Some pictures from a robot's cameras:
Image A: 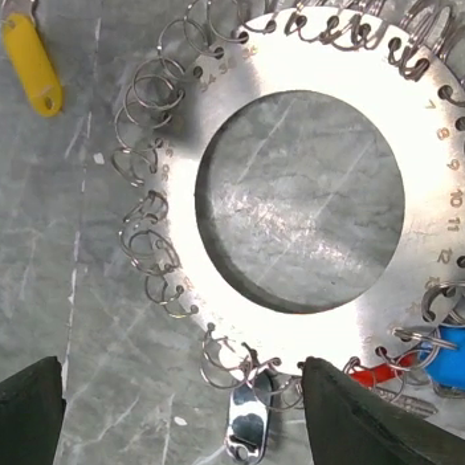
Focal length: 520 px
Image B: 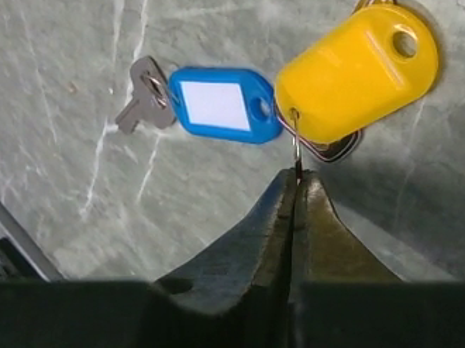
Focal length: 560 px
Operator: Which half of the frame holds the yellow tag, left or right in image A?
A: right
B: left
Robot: B: left
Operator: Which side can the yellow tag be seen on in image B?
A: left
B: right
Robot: B: right
